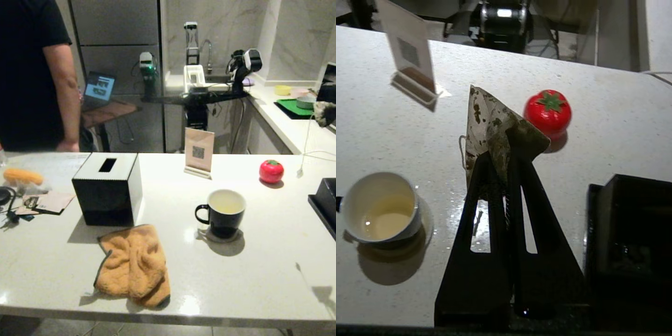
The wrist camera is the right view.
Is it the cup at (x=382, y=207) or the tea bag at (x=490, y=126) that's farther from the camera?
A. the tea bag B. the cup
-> B
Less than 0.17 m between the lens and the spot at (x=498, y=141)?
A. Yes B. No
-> A
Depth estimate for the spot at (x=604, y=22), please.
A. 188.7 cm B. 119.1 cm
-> B
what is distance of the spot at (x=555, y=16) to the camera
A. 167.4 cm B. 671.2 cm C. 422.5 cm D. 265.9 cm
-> A
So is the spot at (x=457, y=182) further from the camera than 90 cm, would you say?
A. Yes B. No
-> B
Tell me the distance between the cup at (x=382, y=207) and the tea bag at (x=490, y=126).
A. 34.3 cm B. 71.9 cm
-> A
